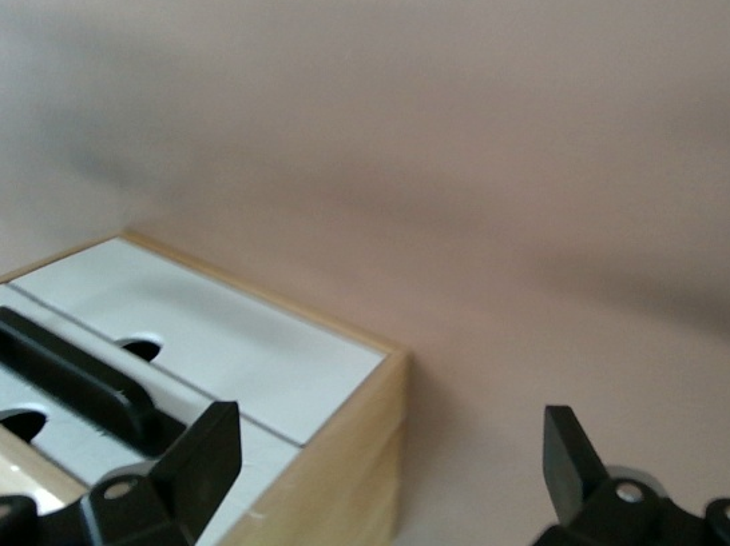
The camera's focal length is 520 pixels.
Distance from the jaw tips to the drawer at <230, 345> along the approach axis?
8.7 inches

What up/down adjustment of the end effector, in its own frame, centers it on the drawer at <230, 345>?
2.2 inches down

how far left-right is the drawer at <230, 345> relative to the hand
5.5 inches left

